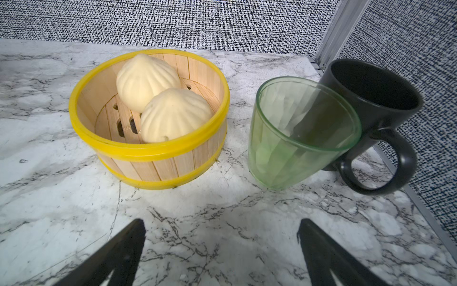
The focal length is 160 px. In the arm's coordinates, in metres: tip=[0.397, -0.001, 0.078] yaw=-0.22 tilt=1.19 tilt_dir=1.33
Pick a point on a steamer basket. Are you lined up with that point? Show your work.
Steamer basket: pixel (148, 151)
Where the gripper would land if lowered vertically: (218, 251)
Offset right in the picture ≈ -0.064 m
Offset up in the picture ≈ 0.055 m
Picture right, in the arm's axes = (cos(yaw), sin(yaw)) = (cos(-0.22), sin(-0.22)) = (0.976, -0.218)
Picture up, in the arm's axes = (-sin(yaw), cos(yaw)) = (0.218, 0.976)
Move = offset right × picture right + offset up × picture up = -0.064 × (0.976, -0.218) + 0.055 × (0.218, 0.976) = (-0.050, 0.068) m
Target = tip + move = (0.397, -0.001) + (-0.050, 0.068) = (0.347, 0.067) m
Distance to move = √((-0.050)² + 0.068²) = 0.084 m
Lined up (within 0.02 m)? 0.084 ≥ 0.02, so no
